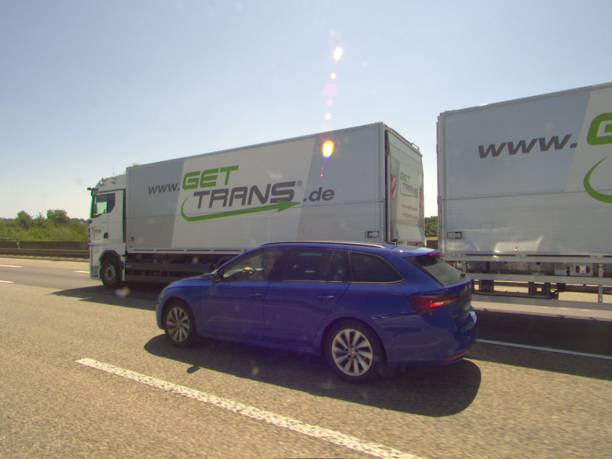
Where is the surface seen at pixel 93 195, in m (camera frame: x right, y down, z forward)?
(-7.21, -1.12, 12.84)

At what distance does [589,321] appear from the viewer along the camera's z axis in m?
6.92

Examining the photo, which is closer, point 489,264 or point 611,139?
point 611,139

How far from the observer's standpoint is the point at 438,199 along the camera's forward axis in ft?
21.4

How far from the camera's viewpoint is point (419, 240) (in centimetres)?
837

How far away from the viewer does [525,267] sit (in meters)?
6.25

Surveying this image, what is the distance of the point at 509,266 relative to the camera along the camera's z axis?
24.7 feet

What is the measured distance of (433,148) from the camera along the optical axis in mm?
6620

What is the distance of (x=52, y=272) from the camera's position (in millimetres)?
18645

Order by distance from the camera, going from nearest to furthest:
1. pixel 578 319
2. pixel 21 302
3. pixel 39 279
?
1. pixel 578 319
2. pixel 21 302
3. pixel 39 279

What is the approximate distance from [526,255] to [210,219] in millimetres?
7047

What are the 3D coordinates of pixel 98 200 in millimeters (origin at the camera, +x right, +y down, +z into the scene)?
(-6855, -916, 12539)

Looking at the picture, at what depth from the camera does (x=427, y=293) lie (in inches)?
143

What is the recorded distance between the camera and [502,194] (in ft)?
20.2

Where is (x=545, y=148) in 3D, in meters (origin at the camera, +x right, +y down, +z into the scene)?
(3.67, -1.20, 5.73)

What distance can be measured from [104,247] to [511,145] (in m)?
11.7

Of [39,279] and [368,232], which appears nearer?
[368,232]

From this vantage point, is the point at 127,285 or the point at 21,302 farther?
the point at 127,285

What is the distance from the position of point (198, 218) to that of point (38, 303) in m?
4.29

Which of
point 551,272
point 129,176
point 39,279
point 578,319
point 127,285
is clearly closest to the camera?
point 551,272

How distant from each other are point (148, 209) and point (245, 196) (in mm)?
3646

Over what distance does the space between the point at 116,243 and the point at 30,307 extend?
3.55 m

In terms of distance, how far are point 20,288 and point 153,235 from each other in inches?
211
